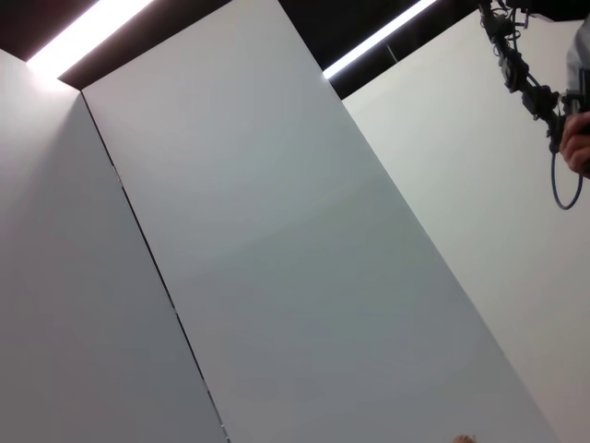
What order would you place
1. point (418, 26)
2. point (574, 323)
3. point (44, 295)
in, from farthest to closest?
1. point (418, 26)
2. point (574, 323)
3. point (44, 295)

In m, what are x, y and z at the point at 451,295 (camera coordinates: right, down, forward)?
(0.267, 0.118, 0.928)

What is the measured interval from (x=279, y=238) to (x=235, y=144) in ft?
0.680

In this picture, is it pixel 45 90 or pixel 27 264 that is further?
pixel 45 90

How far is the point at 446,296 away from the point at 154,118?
0.659 meters

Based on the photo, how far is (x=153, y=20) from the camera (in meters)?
3.077

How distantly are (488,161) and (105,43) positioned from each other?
2.093m

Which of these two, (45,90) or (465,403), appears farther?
(45,90)

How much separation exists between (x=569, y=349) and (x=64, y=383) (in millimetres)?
1815

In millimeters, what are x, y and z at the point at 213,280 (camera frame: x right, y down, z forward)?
(-140, 104, 1042)

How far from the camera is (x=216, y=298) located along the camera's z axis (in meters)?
1.033

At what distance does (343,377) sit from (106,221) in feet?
1.642

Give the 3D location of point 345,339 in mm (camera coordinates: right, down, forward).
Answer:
(96, 196, 957)

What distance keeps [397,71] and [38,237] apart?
2011 mm

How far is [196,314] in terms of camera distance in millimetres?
1037

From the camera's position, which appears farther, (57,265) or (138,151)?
(138,151)

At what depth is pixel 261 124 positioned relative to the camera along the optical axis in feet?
3.521

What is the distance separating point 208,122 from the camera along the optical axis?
1.103m

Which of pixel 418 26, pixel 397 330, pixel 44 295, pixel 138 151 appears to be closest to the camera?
pixel 44 295

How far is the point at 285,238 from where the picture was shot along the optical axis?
102.1 centimetres

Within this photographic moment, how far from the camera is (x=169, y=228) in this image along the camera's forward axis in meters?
1.085

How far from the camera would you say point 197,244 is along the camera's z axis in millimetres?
1063

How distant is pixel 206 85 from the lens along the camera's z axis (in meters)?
1.119
